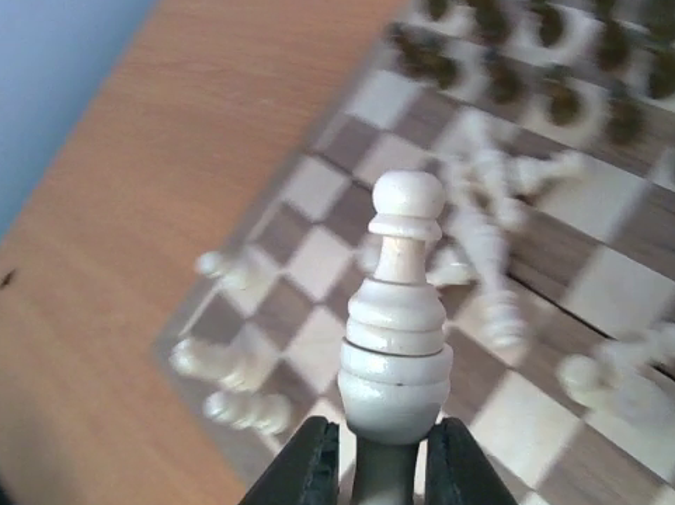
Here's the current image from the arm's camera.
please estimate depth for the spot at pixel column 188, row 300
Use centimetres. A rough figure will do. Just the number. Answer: 31
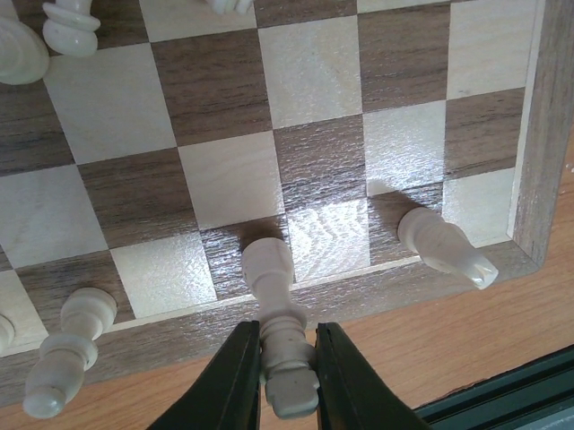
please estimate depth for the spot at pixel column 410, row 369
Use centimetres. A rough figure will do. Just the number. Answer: 20
